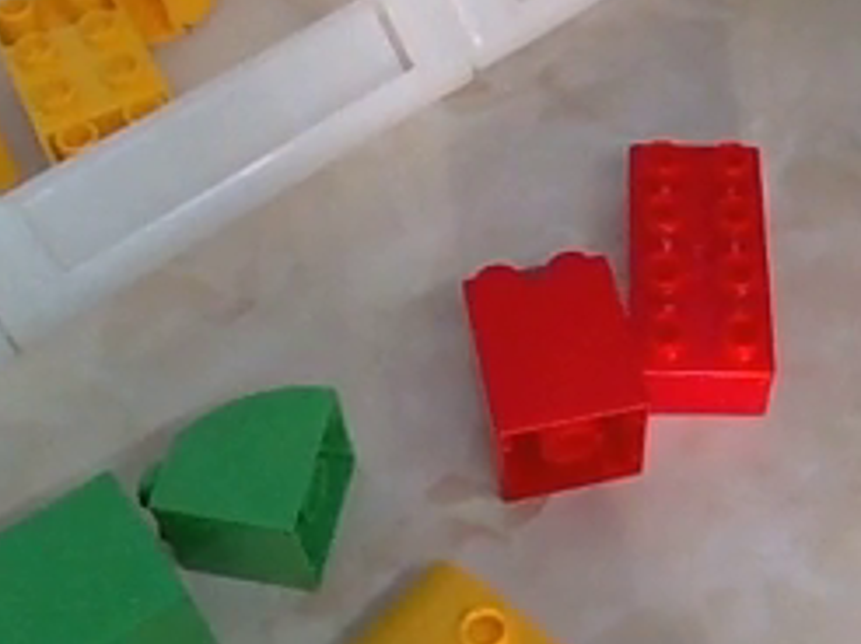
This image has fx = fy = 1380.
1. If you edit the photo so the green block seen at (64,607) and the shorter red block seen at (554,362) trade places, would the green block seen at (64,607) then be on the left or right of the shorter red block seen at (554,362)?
right
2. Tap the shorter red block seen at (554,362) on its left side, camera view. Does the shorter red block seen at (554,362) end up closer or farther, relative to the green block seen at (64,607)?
farther
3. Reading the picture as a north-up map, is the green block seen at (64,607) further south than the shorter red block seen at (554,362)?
yes
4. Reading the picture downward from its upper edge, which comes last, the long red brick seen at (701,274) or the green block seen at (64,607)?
the green block
